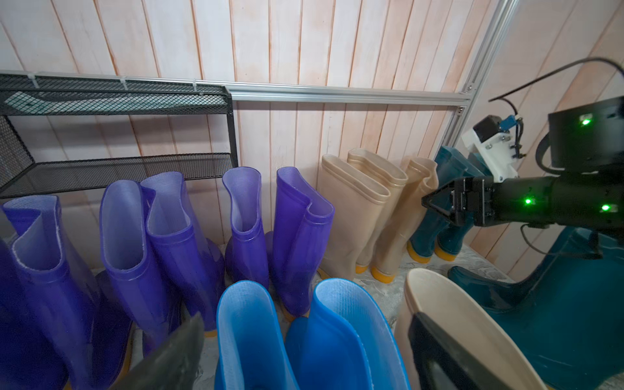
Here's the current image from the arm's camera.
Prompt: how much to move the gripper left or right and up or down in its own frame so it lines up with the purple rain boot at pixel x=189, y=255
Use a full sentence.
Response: The in-plane displacement from the gripper axis to the purple rain boot at pixel x=189, y=255 amounts to 145 mm left and 92 mm down.

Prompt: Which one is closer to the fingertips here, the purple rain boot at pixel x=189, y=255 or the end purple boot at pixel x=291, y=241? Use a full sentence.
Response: Of the purple rain boot at pixel x=189, y=255 and the end purple boot at pixel x=291, y=241, the one closer to the gripper's fingertips is the purple rain boot.

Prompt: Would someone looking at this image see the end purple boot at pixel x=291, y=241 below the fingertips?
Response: No.

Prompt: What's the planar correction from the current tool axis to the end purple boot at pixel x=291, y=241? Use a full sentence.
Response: The in-plane displacement from the gripper axis to the end purple boot at pixel x=291, y=241 amounts to 25 mm left and 136 mm down.

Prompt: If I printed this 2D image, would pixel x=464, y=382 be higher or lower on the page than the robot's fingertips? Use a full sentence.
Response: In the 2D image, pixel x=464, y=382 appears lower than the robot's fingertips.

